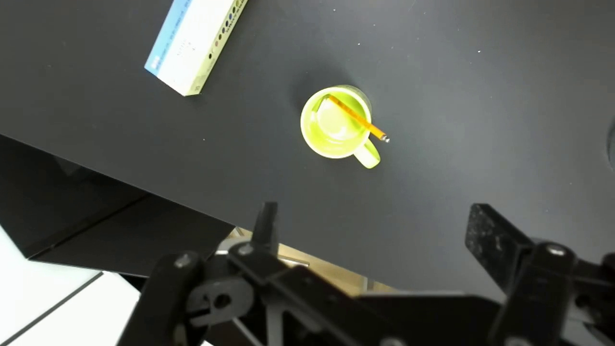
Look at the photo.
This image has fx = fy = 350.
Input: How far off is the point at (586, 67) from whoever took this picture?
Output: 444 mm
Input: which of the point at (114, 287) and the point at (160, 266) does the camera see from farther away
Output: the point at (114, 287)
Input: How long would a straight line from the point at (319, 51) to the point at (114, 287) be?
Output: 979 mm
Input: Guess how far the point at (533, 248) is from the lens.
Output: 119 mm
Input: is the point at (319, 51) closer than 1000 mm to the camera
Output: yes
